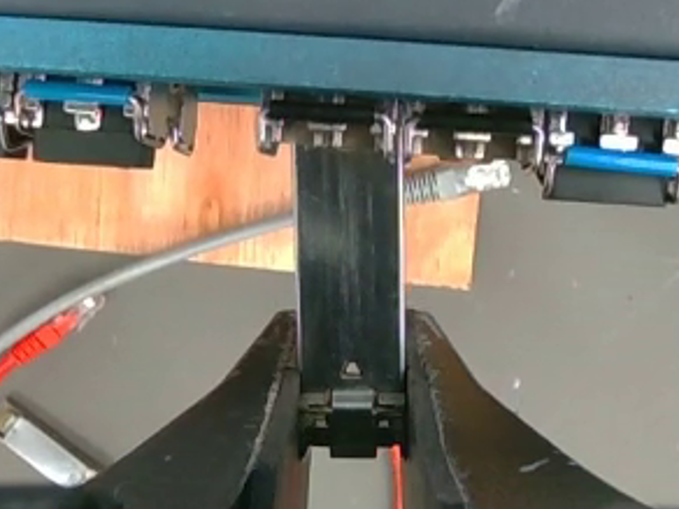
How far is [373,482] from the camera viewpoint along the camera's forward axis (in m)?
0.382

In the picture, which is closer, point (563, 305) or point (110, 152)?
point (110, 152)

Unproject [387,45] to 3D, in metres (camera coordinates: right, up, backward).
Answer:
(0.004, 0.019, -0.082)

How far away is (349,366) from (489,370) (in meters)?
0.263

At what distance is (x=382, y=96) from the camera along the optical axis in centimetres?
8.6

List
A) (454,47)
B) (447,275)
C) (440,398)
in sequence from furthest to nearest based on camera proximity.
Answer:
(447,275)
(440,398)
(454,47)

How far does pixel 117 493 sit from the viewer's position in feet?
0.254

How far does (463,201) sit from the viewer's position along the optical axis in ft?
1.214

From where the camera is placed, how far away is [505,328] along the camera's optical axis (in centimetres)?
37.9

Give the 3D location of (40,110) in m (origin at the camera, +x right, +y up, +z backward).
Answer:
(-0.031, 0.015, -0.094)

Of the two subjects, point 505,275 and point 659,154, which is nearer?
point 659,154

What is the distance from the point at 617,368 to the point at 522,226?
0.231ft

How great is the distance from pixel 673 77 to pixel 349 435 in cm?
6.6

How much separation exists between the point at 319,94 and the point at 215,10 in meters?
0.013

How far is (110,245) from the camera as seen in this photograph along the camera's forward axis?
1.244 ft

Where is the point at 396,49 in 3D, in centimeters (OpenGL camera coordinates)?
(0.5, 1.9, -8.2)

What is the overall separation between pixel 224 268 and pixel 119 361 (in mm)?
60

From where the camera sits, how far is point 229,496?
0.077 m

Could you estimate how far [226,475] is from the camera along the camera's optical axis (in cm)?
8.4

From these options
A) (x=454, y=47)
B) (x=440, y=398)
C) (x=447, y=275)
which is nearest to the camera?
(x=454, y=47)

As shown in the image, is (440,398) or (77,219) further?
(77,219)

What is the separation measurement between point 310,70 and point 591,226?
0.313m

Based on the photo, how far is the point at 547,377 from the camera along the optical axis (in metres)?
0.378
